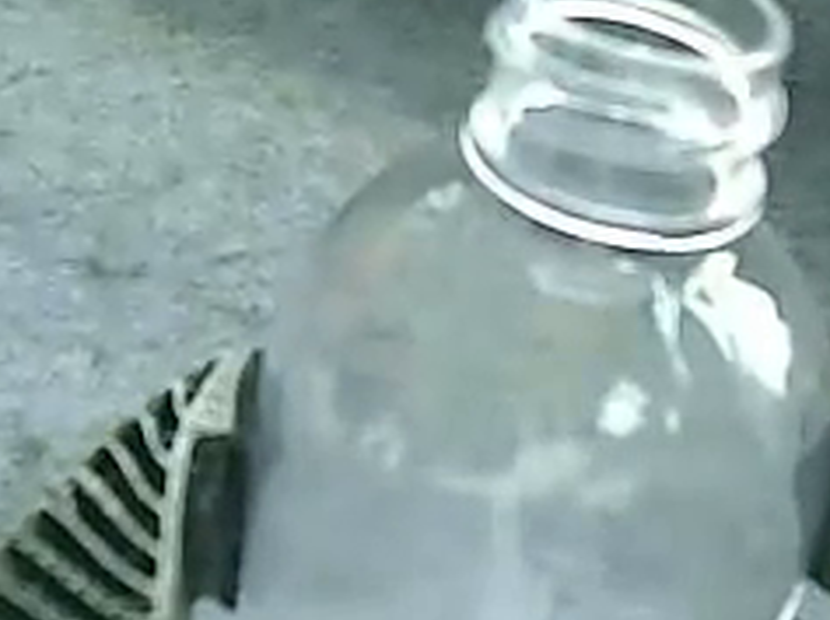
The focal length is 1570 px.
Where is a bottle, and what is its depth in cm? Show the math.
Location: (551, 380)
Opposite edges: (261, 389), (811, 529)
Size in pixels = √((811 − 261)² + (529 − 389)²) = 568 px
True size ≈ 4.2 cm
Distance = focal length × true size ÷ size in pixels = 1570 × 4.2 ÷ 568 = 11.6 cm
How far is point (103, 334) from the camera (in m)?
0.293
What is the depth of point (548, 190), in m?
0.105
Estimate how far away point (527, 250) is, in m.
0.107
